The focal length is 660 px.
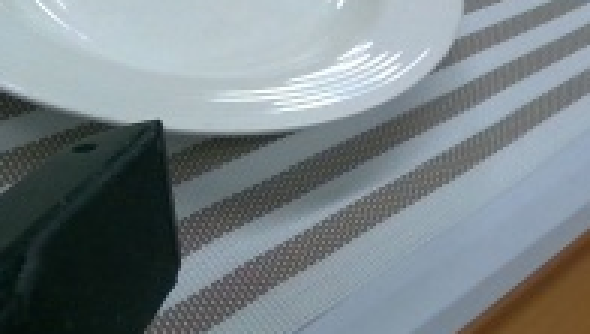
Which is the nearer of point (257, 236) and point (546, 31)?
point (257, 236)

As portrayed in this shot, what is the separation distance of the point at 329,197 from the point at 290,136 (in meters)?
0.028

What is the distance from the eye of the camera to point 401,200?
0.231 metres

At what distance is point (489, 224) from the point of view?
0.765 feet

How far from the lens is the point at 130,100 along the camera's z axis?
19.2 centimetres

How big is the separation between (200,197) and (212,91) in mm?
34

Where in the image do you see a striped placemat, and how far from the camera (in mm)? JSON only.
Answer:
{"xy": [392, 145], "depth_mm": 246}

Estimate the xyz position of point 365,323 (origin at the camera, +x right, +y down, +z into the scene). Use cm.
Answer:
(2.2, 4.7, 20.0)

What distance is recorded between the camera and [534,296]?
21.0cm

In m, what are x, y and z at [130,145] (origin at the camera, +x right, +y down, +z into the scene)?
(-0.019, -0.003, 0.083)

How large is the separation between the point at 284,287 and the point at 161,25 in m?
0.110

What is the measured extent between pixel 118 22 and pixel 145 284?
0.178 m

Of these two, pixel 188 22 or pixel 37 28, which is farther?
pixel 188 22

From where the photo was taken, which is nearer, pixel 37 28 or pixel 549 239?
pixel 37 28

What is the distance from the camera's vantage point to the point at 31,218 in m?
0.069

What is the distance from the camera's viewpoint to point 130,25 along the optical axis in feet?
0.809

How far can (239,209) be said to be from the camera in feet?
0.707

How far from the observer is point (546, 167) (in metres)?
0.258
